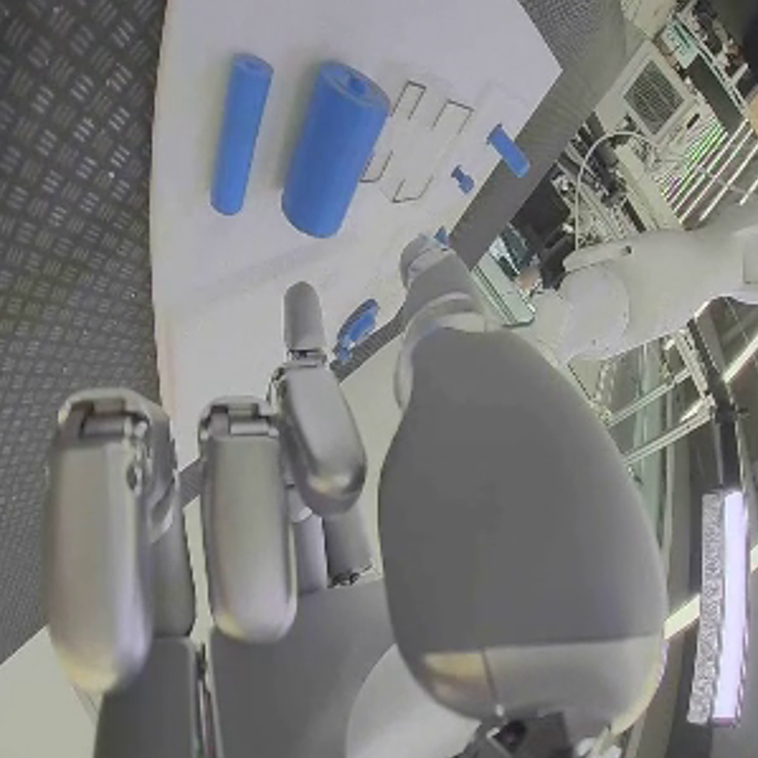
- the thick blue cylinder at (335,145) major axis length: 6 centimetres
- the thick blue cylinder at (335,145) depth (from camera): 13 centimetres
